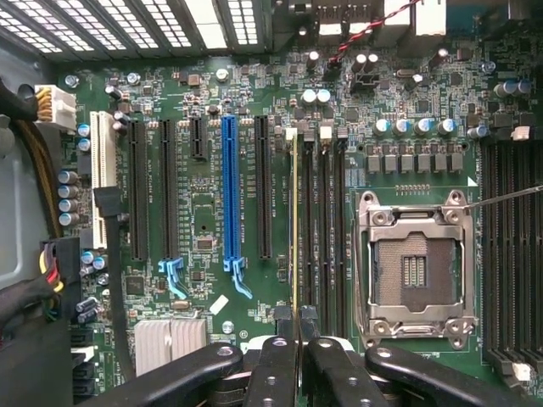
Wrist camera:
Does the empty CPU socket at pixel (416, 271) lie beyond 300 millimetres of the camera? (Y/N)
N

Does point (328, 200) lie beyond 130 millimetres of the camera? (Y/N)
Y

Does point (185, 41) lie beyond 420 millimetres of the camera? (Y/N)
N

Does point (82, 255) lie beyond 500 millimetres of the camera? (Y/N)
N

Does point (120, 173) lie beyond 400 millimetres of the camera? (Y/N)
N

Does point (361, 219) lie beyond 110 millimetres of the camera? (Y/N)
Y

